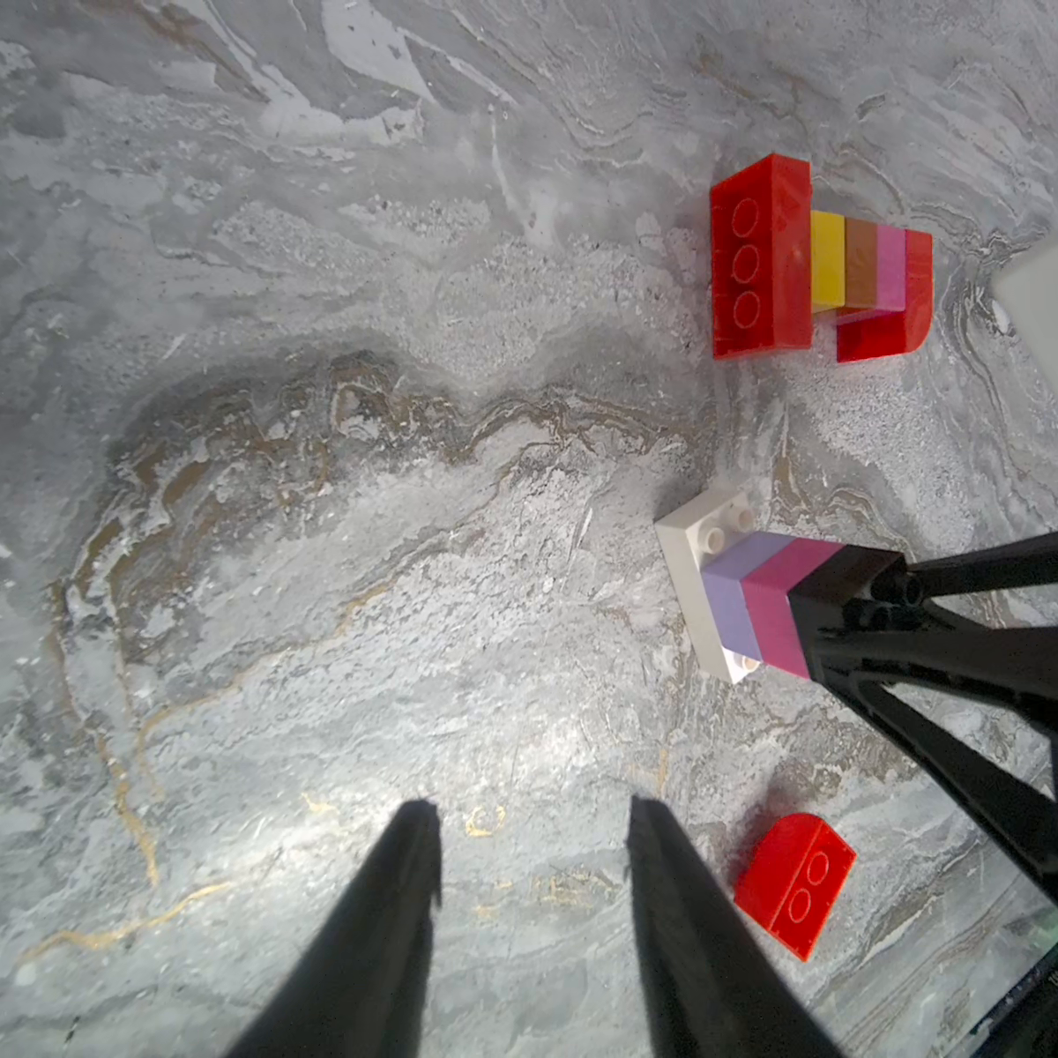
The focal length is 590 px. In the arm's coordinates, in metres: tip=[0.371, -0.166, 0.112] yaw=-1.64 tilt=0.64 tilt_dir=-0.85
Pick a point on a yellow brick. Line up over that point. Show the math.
Yellow brick: pixel (823, 222)
Going straight down, the gripper lands at: (386, 665)
Offset right in the picture ≈ 0.154 m
Offset up in the picture ≈ 0.143 m
Picture right, in the arm's axes = (cos(yaw), sin(yaw)) = (cos(-1.64), sin(-1.64)) = (-0.069, -0.998)
Picture up, in the arm's axes = (-sin(yaw), cos(yaw)) = (0.998, -0.069)
Move = offset right × picture right + offset up × picture up = 0.154 × (-0.069, -0.998) + 0.143 × (0.998, -0.069) = (0.132, -0.164) m
Target = tip + move = (0.371, -0.166) + (0.132, -0.164) = (0.503, -0.330) m
Length of the move = √(0.132² + (-0.164)²) = 0.211 m
Already lined up (within 0.02 m)? 0.211 ≥ 0.02, so no
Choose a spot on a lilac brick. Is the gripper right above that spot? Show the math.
Lilac brick: pixel (735, 563)
Going straight down, the gripper lands at: (386, 665)
Offset right in the picture ≈ 0.120 m
Offset up in the picture ≈ 0.025 m
Picture right, in the arm's axes = (cos(yaw), sin(yaw)) = (cos(-1.64), sin(-1.64)) = (-0.069, -0.998)
Picture up, in the arm's axes = (-sin(yaw), cos(yaw)) = (0.998, -0.069)
Move = offset right × picture right + offset up × picture up = 0.120 × (-0.069, -0.998) + 0.025 × (0.998, -0.069) = (0.017, -0.121) m
Target = tip + move = (0.371, -0.166) + (0.017, -0.121) = (0.388, -0.287) m
Length of the move = √(0.017² + (-0.121)²) = 0.122 m
Lined up (within 0.02 m)? 0.122 ≥ 0.02, so no
